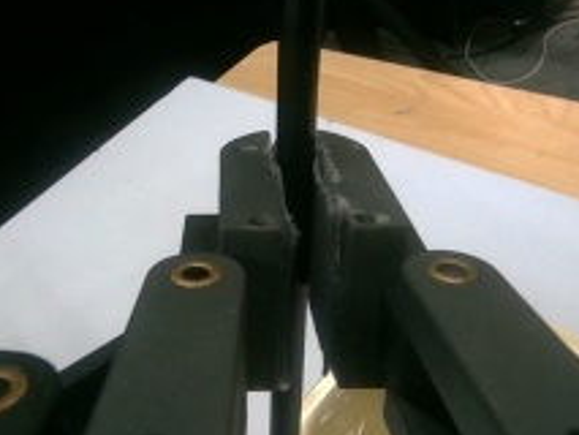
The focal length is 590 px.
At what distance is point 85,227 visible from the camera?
0.47 meters

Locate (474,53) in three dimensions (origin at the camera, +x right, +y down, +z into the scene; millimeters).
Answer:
(495, -445, 1619)

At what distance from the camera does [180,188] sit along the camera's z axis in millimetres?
463

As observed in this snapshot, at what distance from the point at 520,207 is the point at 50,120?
0.72 m

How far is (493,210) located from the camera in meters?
0.36

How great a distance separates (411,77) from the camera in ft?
1.67

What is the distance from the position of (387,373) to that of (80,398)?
0.04 meters

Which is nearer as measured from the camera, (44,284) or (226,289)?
(226,289)

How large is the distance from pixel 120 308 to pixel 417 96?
286 mm

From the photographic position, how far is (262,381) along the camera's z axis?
0.286ft

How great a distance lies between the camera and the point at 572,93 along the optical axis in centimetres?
139.0

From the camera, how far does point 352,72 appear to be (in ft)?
1.79

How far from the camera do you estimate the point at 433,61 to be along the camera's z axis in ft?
5.06

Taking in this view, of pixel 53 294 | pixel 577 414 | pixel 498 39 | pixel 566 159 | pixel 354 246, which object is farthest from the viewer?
pixel 498 39

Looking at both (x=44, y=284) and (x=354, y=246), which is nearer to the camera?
(x=354, y=246)

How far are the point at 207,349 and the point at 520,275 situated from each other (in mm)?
289

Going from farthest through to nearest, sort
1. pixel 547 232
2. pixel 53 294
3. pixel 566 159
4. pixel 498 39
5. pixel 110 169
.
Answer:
pixel 498 39
pixel 110 169
pixel 53 294
pixel 566 159
pixel 547 232

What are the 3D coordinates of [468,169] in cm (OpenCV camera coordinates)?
(11.3, -3.1, 38.5)

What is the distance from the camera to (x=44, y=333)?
1.306ft

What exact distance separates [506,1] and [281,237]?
5.282ft

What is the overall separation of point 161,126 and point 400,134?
0.22 meters

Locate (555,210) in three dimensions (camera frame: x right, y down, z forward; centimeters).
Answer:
(14.9, -0.4, 34.2)

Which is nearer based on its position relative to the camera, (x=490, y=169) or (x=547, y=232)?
(x=547, y=232)
